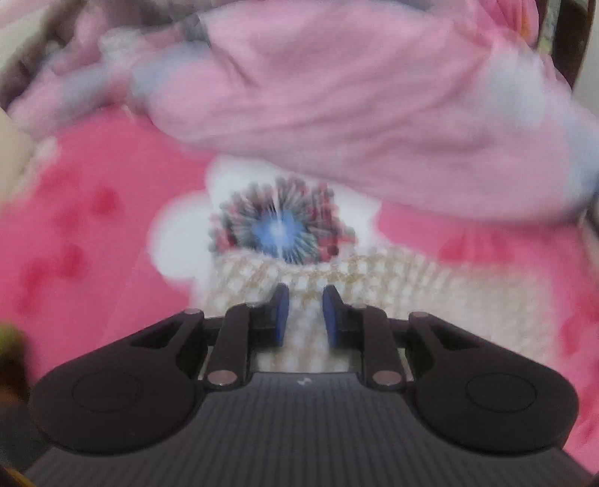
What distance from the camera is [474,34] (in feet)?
1.074

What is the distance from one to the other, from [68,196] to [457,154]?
59.0 centimetres

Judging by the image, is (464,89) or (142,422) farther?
(464,89)

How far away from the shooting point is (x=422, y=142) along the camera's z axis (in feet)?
0.992

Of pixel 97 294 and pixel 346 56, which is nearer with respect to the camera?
pixel 97 294

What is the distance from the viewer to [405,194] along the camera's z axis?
1.023 feet

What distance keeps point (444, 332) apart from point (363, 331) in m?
0.028

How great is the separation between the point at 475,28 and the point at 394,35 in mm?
186

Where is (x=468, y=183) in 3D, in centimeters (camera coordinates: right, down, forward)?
(19.9, -5.6, 29.1)

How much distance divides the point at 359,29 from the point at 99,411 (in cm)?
46.7

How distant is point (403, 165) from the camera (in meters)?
0.308

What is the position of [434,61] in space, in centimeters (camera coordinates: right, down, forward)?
(18.8, -24.1, 31.4)

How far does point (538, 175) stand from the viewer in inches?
10.58

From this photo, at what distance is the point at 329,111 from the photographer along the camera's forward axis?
0.350 meters

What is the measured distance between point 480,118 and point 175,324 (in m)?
0.372

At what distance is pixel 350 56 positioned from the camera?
0.336m

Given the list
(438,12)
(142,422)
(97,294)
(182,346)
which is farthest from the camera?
(438,12)

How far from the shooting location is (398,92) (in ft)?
1.017

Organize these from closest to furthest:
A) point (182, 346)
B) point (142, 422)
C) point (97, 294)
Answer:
point (142, 422), point (182, 346), point (97, 294)

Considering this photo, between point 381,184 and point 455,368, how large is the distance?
0.280 m

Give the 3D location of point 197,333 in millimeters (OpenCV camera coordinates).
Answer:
(-33, 33, 80)

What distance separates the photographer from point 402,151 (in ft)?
1.011
